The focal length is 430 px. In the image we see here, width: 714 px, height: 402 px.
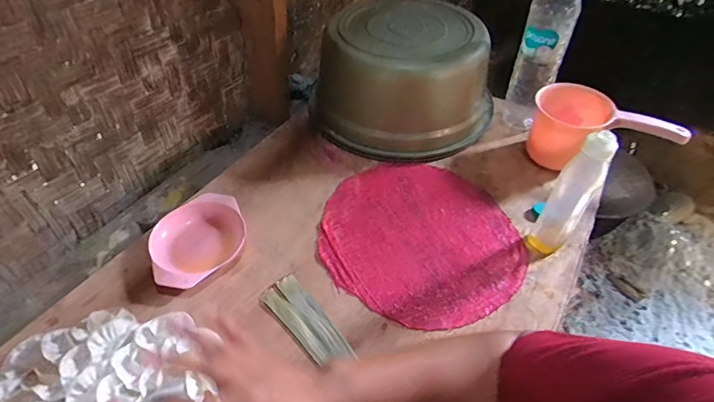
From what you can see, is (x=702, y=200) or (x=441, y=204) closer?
(x=441, y=204)

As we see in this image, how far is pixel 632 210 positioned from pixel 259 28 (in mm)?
1421

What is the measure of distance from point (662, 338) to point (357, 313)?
157.6cm

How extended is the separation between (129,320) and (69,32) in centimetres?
44.3

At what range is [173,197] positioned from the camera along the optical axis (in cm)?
90.5

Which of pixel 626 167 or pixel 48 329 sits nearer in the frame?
pixel 48 329

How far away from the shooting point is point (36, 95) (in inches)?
25.96

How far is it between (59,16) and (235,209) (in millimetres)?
383

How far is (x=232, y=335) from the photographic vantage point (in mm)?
605

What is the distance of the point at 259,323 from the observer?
0.622m

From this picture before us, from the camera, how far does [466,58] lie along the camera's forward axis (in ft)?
2.711

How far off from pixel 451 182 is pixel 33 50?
70.6 cm

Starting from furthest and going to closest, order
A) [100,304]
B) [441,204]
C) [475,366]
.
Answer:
[441,204]
[100,304]
[475,366]

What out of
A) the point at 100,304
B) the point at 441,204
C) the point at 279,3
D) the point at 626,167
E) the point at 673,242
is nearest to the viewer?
the point at 100,304

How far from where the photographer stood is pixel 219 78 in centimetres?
96.1

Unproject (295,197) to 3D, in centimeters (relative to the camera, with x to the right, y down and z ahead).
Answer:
(-11.4, -0.6, 80.8)

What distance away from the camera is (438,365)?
438 mm

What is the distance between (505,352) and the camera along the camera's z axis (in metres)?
0.456

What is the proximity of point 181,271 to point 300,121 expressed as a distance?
1.482ft

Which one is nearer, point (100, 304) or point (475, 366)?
point (475, 366)

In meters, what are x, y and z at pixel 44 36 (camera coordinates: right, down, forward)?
(-0.457, -0.241, 0.632)

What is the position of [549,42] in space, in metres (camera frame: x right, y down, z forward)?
(0.348, -0.287, 0.782)

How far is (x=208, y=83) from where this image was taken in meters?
0.939
